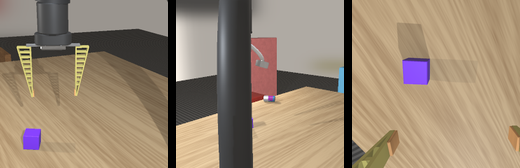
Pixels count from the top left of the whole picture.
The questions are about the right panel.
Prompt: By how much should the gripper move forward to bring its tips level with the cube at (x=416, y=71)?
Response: Looks like 11.4 centimeters.

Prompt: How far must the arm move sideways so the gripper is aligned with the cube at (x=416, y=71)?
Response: 5.9 centimeters to the left.

